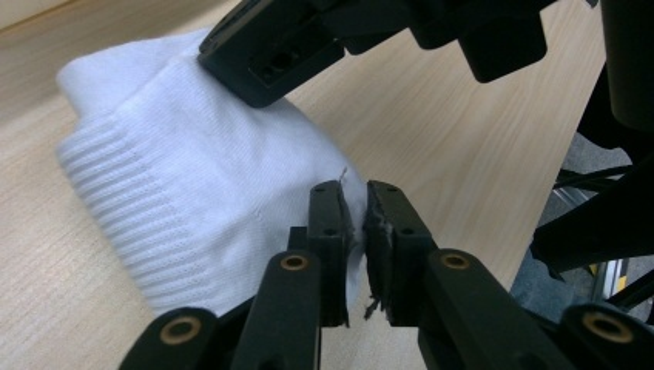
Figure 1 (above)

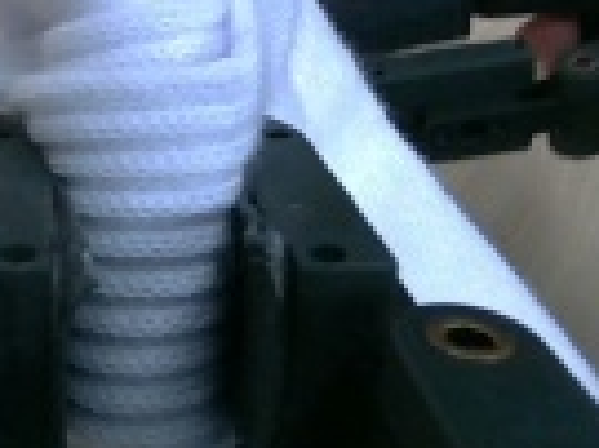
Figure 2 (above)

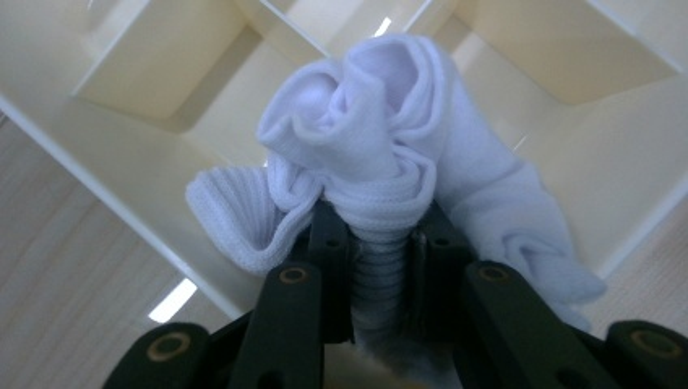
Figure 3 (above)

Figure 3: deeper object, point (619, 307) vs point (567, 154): point (619, 307)
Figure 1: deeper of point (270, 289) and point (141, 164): point (141, 164)
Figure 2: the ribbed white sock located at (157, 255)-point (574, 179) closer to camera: ribbed white sock located at (157, 255)
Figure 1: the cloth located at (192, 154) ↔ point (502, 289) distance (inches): 3.2
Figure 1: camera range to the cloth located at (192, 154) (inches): 3.7
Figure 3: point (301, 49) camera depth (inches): 4.6
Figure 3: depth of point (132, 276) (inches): 6.1
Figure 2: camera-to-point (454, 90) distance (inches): 7.8
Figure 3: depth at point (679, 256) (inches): 5.7
